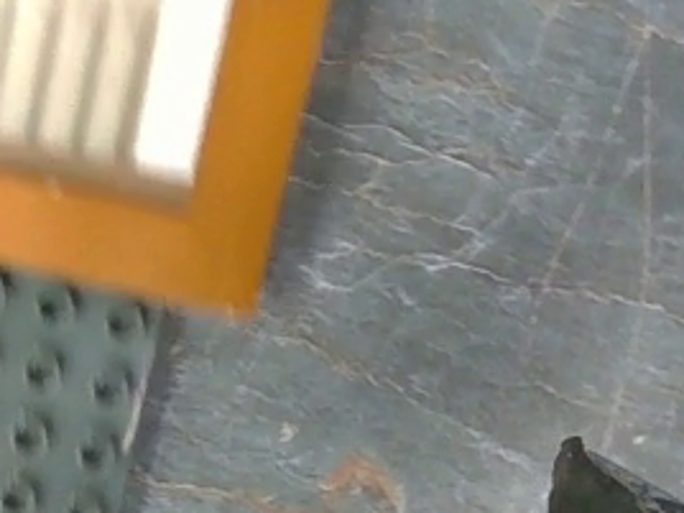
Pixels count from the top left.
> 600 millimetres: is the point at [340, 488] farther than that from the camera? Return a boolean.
false
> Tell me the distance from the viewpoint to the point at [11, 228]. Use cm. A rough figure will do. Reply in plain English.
The camera is separated from the point at [11, 228] by 24 centimetres.
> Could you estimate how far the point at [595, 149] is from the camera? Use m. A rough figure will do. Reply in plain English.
From where the picture was taken, the point at [595, 149] is about 0.25 metres away.
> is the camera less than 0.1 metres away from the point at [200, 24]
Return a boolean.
false
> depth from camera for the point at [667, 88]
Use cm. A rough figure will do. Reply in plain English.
Along the camera's viewing axis, the point at [667, 88] is 25 centimetres out.
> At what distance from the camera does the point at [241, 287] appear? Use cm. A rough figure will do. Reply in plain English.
From where the picture was taken, the point at [241, 287] is about 24 centimetres away.
